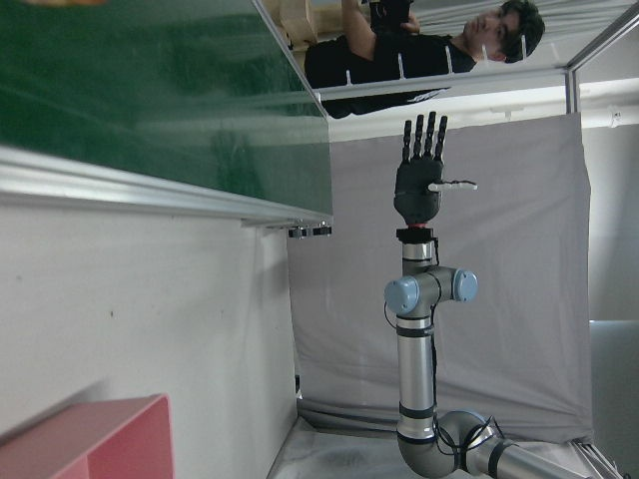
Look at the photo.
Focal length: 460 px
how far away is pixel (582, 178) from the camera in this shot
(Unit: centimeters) Around 136.3 cm.
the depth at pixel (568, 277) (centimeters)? Estimated at 139.1 cm.
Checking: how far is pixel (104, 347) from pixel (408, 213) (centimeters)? It's about 62.6 cm.
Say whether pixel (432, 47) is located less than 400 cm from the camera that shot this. yep
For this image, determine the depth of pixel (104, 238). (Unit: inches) It's roughly 22.4 in from the lens.
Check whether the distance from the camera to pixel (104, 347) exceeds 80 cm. nope
